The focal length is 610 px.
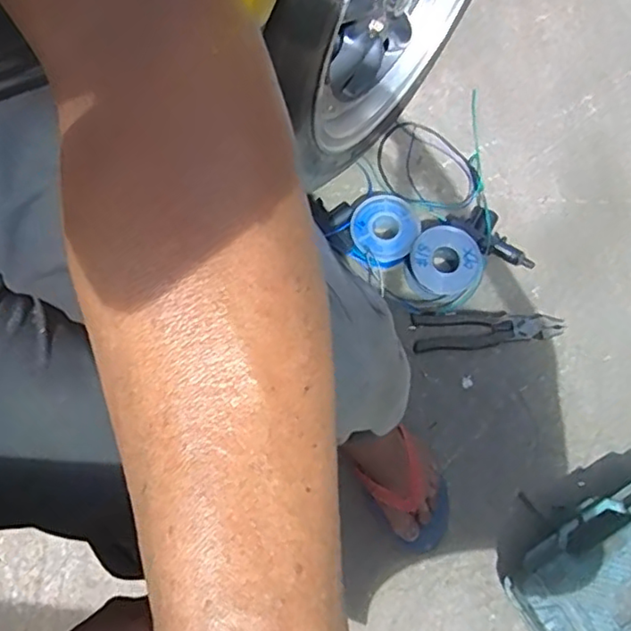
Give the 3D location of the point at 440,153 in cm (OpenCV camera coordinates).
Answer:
(19.4, -25.3, 95.1)

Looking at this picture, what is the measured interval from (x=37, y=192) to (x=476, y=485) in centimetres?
68.6

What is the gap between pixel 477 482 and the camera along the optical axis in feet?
2.747

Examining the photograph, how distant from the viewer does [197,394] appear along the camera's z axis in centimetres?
15.9

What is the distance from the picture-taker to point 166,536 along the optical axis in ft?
0.501

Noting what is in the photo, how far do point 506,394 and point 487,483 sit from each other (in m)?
0.124

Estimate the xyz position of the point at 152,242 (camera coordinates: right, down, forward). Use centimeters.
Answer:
(-4.5, -2.0, 17.0)

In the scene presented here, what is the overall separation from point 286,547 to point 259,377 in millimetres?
43

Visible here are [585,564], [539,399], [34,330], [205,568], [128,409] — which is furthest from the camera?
[539,399]

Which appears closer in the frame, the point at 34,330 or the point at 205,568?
the point at 205,568

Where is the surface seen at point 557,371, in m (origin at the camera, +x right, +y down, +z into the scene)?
(0.341, 0.079, 0.872)

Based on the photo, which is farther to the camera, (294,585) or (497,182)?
(497,182)

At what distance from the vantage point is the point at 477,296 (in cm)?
90.1

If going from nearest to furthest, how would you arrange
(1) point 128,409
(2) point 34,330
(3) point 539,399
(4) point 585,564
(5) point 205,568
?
1. (5) point 205,568
2. (1) point 128,409
3. (2) point 34,330
4. (4) point 585,564
5. (3) point 539,399

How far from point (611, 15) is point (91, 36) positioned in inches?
43.12

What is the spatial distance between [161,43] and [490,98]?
0.904 m

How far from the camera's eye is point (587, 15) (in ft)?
3.337

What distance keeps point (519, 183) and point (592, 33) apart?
1.014ft

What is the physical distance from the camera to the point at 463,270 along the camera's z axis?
0.865 metres

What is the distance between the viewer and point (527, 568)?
2.466 feet

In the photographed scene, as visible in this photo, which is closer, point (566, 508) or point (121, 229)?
point (121, 229)

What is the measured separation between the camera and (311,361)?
17.5 cm

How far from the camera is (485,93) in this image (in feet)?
3.203
